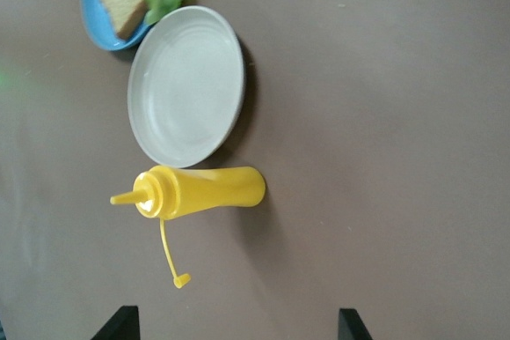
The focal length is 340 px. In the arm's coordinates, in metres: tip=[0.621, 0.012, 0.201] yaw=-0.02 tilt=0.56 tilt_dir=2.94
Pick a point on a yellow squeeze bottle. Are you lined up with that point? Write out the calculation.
Yellow squeeze bottle: pixel (167, 192)
Spot straight below the gripper: (358, 247)
Error right in the image ≈ -0.117 m
Error up in the image ≈ 0.058 m
Image right, in the arm's axes = (cos(yaw), sin(yaw)) = (cos(-0.02), sin(-0.02)) = (1.000, -0.020)
Image up, in the arm's axes = (-sin(yaw), cos(yaw)) = (0.020, 1.000)
Move = error right * image right + error up * image up = -0.117 * (1.000, -0.020) + 0.058 * (0.020, 1.000) = (-0.116, 0.060) m
New position = tip + move = (0.621, 0.012) + (-0.116, 0.060) = (0.505, 0.072) m
Length of the move = sqrt((-0.116)^2 + 0.060^2) = 0.131 m
Lined up (within 0.02 m)? 0.131 >= 0.02, so no
